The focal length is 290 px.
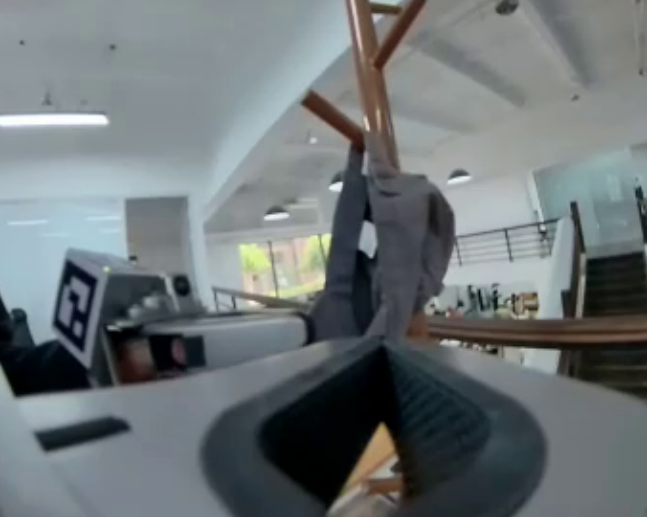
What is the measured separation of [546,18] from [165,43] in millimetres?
4481

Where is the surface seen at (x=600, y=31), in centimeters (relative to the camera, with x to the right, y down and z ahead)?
(362.2, -292.4, 195.4)

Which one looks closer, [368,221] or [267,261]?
[368,221]

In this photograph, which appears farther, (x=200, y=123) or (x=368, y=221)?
(x=200, y=123)

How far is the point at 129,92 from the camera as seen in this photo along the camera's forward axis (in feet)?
10.65

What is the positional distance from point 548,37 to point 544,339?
12.851ft

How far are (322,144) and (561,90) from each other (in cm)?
460.4

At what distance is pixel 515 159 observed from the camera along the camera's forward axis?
15.935ft

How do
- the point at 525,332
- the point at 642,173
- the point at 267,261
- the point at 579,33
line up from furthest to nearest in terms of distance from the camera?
the point at 267,261, the point at 642,173, the point at 579,33, the point at 525,332

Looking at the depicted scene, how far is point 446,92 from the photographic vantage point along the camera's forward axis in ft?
12.60

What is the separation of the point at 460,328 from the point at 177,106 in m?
4.48

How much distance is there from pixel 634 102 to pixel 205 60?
6883mm

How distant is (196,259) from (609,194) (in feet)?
24.54

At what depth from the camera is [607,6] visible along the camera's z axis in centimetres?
150.6

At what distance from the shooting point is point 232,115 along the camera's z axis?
2.85m

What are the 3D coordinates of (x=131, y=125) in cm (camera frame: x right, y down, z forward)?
(-278.5, -169.9, 355.9)

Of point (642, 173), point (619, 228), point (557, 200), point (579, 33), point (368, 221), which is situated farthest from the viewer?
point (557, 200)

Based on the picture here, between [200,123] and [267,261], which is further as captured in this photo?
[267,261]

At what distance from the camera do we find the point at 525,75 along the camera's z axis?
325.1cm

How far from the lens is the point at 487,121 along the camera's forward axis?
189.98 inches

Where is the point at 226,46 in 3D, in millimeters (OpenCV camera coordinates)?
(-1231, -2338, 2778)

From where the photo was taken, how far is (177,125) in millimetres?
3833

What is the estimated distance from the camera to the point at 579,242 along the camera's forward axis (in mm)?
3971
